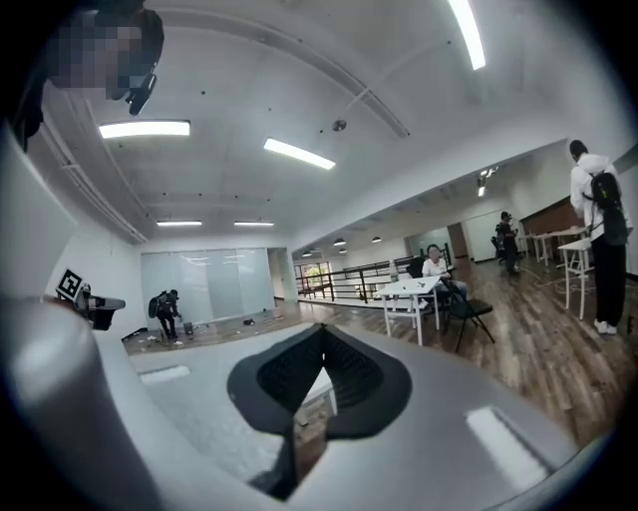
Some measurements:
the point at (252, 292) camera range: 4.99 m.
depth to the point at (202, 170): 2.70 m.
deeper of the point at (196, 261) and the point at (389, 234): The point at (389, 234).
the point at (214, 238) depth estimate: 4.53 m.
